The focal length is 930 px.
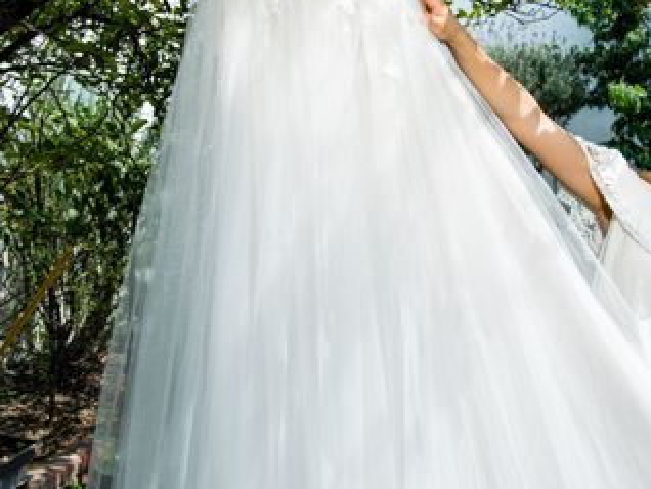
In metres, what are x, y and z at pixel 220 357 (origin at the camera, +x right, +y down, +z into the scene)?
(-0.16, 0.17, 1.43)

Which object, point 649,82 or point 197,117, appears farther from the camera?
point 649,82

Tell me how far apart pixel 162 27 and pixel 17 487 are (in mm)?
1989

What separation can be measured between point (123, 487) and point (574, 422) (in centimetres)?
74

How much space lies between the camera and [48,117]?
508 cm

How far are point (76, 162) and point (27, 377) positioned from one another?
6.27 ft

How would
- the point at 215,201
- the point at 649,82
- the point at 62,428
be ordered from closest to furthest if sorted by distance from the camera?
the point at 215,201, the point at 62,428, the point at 649,82

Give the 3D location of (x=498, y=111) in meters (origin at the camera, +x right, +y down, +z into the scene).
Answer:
(0.35, -0.27, 1.85)

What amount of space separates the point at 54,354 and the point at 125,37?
268cm

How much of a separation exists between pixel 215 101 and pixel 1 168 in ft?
10.7

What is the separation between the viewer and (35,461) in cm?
454

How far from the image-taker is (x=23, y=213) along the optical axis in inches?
201

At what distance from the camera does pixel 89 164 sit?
4.71 meters

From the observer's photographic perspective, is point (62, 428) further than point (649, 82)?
No

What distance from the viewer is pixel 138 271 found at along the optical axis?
5.26 ft

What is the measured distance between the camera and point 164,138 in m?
1.59

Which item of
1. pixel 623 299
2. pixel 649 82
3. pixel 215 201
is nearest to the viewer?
pixel 215 201

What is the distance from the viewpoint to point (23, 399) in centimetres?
565

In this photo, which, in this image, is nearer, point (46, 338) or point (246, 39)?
point (246, 39)

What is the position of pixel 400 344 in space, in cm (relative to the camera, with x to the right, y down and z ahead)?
(12, 16, 147)

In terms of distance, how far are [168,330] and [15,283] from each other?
4.25m

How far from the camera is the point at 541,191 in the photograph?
1720mm

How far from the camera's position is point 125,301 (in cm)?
160
